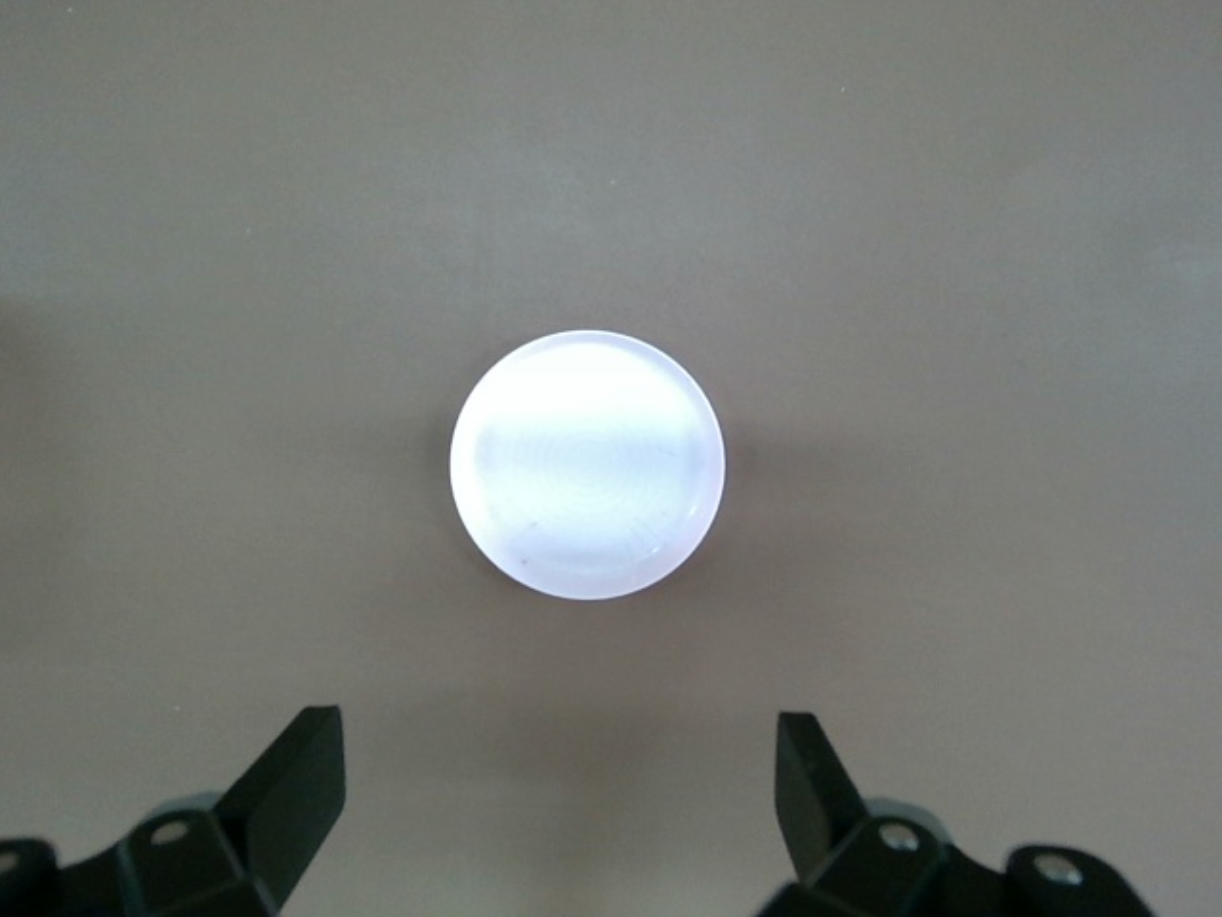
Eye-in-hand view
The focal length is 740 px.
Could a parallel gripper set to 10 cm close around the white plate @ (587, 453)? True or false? false
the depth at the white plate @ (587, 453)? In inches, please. 20.1 in
